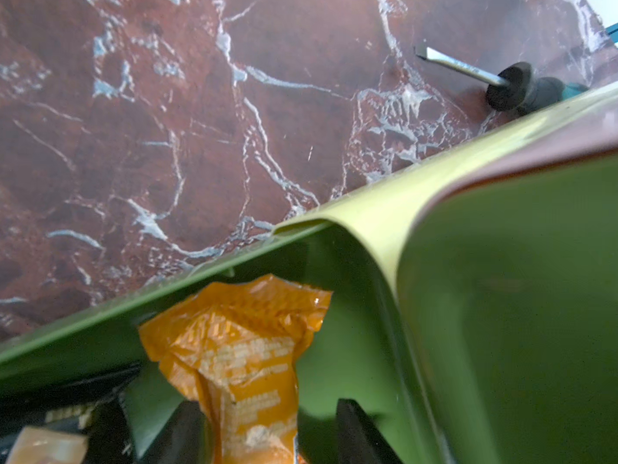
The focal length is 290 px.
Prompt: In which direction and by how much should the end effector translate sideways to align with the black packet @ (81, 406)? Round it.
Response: 2in to the left.

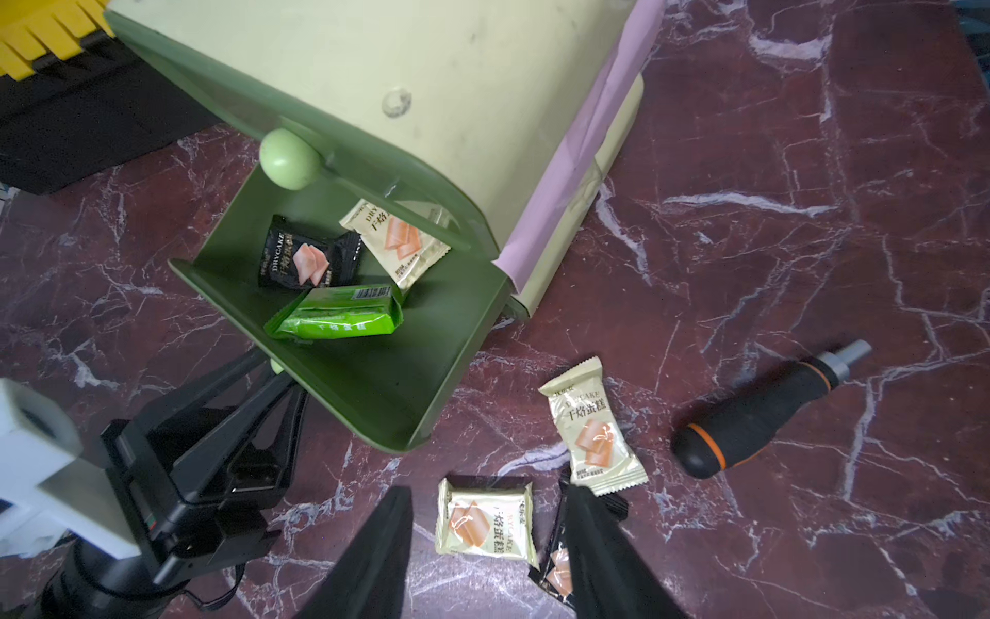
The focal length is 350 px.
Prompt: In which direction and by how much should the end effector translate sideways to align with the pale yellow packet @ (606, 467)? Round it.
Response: 3in to the right.

